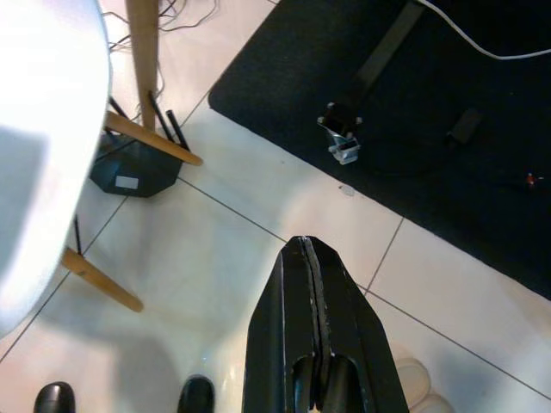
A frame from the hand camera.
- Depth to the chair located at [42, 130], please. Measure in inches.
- 15.2 inches.
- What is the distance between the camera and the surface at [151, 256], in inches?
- 32.9 inches.
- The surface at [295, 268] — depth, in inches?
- 3.5 inches.
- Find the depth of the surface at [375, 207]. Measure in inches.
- 34.5 inches.
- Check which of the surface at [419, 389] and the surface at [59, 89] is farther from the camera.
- The surface at [419, 389].
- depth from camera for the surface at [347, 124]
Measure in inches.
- 31.6 inches.
